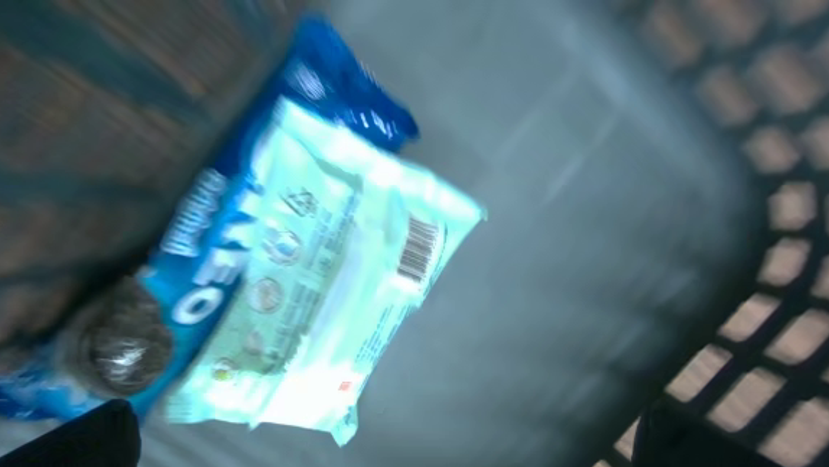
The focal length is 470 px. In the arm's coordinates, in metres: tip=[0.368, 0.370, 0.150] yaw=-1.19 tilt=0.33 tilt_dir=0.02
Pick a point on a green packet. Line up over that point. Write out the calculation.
Green packet: at (363, 229)
Spot straight below the gripper: (348, 311)
Offset right in the picture ≈ 0.005 m
Offset up in the picture ≈ 0.032 m
Picture right, in the arm's axes = (cos(yaw), sin(yaw)) = (cos(-1.19), sin(-1.19)) = (0.372, -0.928)
Picture up, in the arm's axes = (-sin(yaw), cos(yaw)) = (0.928, 0.372)
Move = offset right · picture right + offset up · picture up = 0.005 · (0.372, -0.928) + 0.032 · (0.928, 0.372) = (0.032, 0.007) m
New position = tip + move = (0.368, 0.370) + (0.032, 0.007) = (0.400, 0.377) m
Length of the move = √(0.032² + 0.007²) = 0.033 m
Lined up before moving (within 0.02 m)? 0.033 ≥ 0.02, so no
